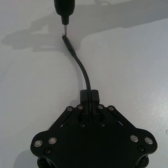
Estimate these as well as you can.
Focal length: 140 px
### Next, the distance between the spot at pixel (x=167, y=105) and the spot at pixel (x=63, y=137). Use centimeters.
My estimate is 13.5 cm.

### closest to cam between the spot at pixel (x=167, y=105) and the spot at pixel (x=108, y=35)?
The spot at pixel (x=167, y=105), it seems.

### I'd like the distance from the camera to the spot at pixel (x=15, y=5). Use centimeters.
26.7 cm or so.

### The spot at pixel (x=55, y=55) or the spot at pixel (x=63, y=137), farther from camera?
It's the spot at pixel (x=55, y=55).

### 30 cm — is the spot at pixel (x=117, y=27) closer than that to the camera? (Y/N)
Y.

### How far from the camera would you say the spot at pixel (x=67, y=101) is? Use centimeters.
17.6 cm, roughly.

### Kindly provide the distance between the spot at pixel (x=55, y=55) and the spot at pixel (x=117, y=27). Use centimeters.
Somewhere around 11.3 cm.

